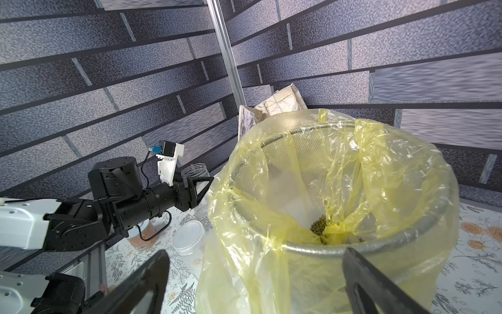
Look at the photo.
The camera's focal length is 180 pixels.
Along the tool axis, the yellow bag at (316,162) sits beyond the tool tip by 23 cm.
The left-right offset of the yellow bag with respect to the end effector is 12 cm right.
